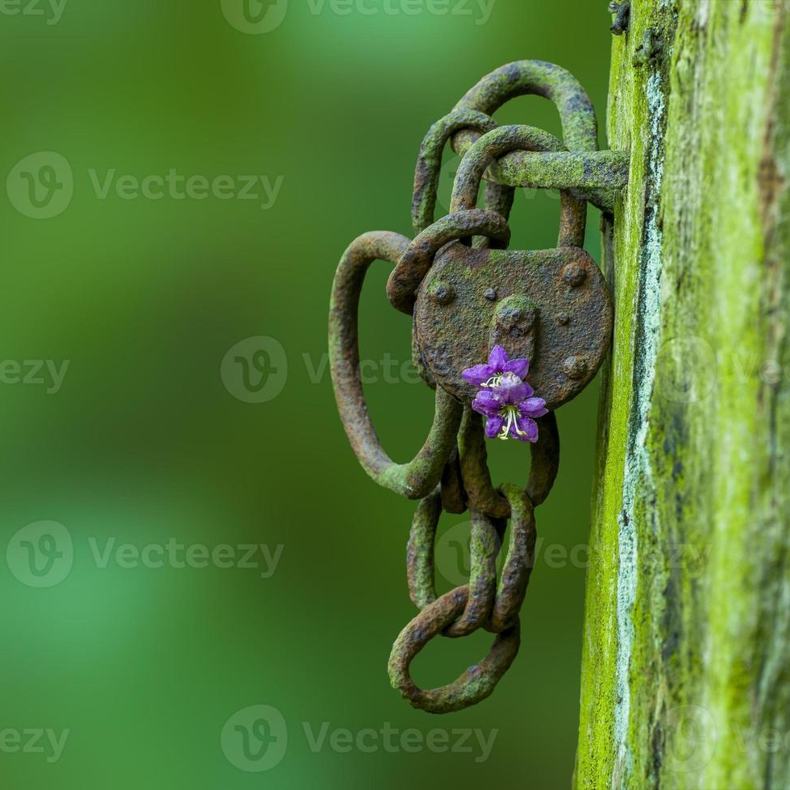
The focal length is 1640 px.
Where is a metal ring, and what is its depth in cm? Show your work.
Location: (352, 390)
Edges: (346, 250), (412, 497)
Size in the image = sqrt((412 - 346)^2 + (497 - 250)^2) = 256 px
True size: about 6.6 cm
Depth = focal length * true size / size in the image = 1640 * 6.6 / 256 = 42.3 cm
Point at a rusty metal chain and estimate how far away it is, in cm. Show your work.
Location: (463, 337)
Edges: (439, 708), (525, 61)
Size in the image = sqrt((525 - 439)^2 + (708 - 61)^2) = 653 px
True size: about 15.6 cm
Depth = focal length * true size / size in the image = 1640 * 15.6 / 653 = 39.2 cm
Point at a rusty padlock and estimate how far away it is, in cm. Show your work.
Location: (504, 288)
Edges: (461, 164), (554, 407)
Size in the image = sqrt((554 - 461)^2 + (407 - 164)^2) = 260 px
True size: about 6.1 cm
Depth = focal length * true size / size in the image = 1640 * 6.1 / 260 = 38.5 cm
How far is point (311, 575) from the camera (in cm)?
61.7
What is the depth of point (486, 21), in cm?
62.0
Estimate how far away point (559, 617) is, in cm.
63.1
